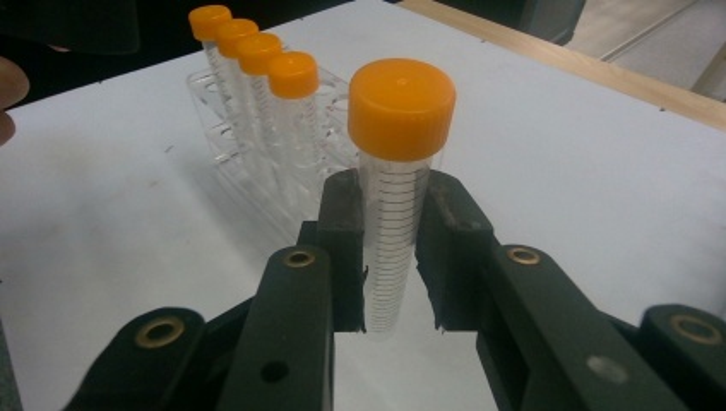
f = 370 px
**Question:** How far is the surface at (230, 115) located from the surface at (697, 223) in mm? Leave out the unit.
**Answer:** 314

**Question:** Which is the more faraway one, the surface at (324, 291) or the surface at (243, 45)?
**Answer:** surface at (243, 45)

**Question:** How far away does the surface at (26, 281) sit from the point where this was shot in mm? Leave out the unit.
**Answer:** 222

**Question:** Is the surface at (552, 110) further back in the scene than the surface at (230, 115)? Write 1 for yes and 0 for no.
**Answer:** 1

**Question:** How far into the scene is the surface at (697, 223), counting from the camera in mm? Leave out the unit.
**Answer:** 250

